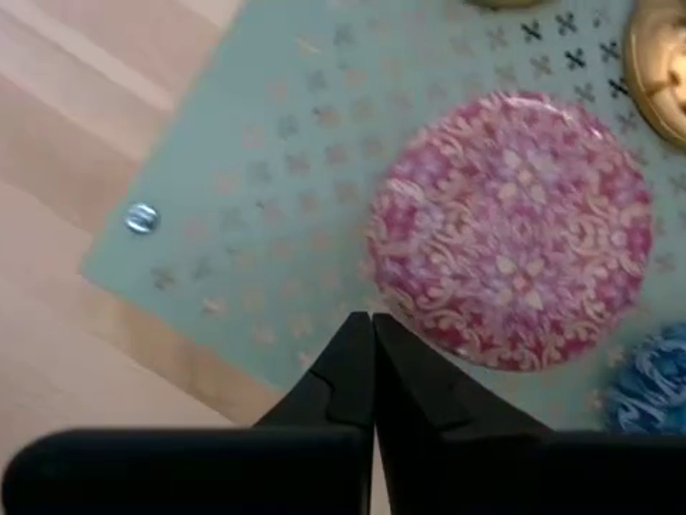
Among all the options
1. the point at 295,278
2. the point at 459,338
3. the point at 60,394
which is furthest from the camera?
the point at 60,394

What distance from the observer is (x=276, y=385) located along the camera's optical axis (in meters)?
0.136

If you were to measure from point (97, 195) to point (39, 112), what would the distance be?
0.192ft

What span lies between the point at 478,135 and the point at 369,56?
0.044 metres

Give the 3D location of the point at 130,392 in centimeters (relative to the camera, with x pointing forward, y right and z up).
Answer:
(26.4, -12.2, -7.8)

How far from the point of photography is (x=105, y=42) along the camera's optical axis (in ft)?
0.865

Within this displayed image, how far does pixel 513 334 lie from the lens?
0.382ft

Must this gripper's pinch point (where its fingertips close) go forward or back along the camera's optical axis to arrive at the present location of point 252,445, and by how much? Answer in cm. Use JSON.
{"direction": "back", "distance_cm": 7.5}

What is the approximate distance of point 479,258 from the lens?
11.6 cm

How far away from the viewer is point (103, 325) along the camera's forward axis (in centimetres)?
26.3

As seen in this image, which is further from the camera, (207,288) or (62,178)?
(62,178)

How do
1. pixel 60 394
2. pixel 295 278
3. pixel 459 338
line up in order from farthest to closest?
pixel 60 394, pixel 295 278, pixel 459 338

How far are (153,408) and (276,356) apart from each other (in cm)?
16.8

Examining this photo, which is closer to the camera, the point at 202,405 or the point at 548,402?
the point at 548,402

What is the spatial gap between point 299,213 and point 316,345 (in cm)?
3.9

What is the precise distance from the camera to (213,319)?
0.440ft

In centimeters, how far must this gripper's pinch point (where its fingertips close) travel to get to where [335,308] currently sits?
2.9

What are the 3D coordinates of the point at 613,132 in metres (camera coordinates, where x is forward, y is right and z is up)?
(0.144, 0.083, 0.039)

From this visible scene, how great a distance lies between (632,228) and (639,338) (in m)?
0.043

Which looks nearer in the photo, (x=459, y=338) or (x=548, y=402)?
(x=459, y=338)

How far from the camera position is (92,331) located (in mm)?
262

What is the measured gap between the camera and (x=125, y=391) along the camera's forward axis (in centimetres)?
26.3

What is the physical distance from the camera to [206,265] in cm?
13.4

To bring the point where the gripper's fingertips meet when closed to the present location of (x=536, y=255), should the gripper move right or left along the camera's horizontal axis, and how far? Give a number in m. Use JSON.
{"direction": "right", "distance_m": 0.041}

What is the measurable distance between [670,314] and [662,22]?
0.287 feet

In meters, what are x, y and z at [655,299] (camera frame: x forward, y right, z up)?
(0.144, 0.096, -0.013)

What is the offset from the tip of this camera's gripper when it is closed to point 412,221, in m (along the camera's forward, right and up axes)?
(0.007, 0.010, 0.027)
